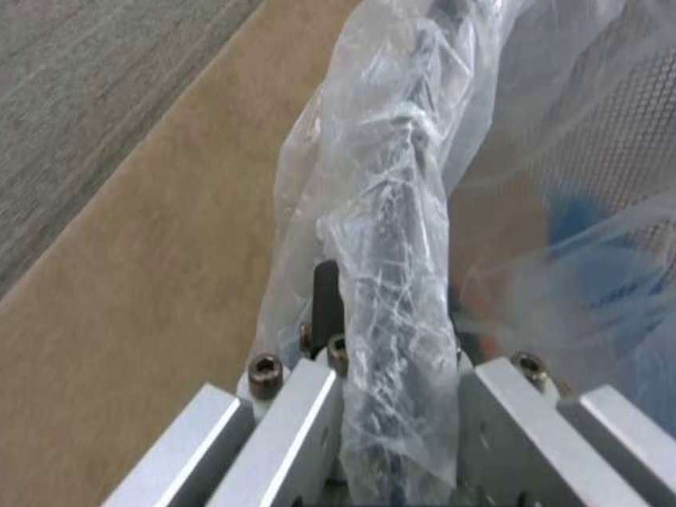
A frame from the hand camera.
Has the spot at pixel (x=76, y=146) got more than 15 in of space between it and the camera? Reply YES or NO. YES
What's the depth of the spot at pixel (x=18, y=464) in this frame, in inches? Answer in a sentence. Along the camera's viewing axis, the spot at pixel (x=18, y=464) is 14.5 in out.
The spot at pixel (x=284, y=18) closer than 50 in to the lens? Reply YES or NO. YES
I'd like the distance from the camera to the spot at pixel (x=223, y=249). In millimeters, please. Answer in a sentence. The distance between the lens and the spot at pixel (x=223, y=249) is 541 mm.
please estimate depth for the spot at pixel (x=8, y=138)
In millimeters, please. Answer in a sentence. The distance from the camera to the spot at pixel (x=8, y=138) is 476 mm.
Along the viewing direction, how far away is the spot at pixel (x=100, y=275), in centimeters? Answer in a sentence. The range from the camera to the spot at pixel (x=100, y=275) is 46.2 cm.
